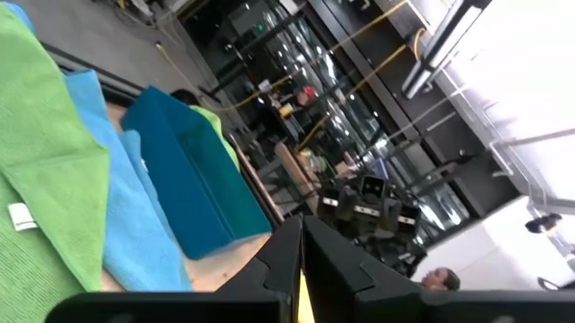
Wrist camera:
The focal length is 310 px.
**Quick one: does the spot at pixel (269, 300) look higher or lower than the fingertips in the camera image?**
lower

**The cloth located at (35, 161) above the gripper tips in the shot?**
yes

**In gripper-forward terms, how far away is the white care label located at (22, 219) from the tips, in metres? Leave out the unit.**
0.105

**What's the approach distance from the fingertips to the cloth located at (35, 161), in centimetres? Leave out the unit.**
14.8

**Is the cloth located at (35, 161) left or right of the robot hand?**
left

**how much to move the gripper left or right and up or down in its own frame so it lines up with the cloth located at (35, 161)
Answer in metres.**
left 0.207, down 0.021

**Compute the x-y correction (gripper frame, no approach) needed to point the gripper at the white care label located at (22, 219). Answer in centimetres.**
left 19.3, down 5.2

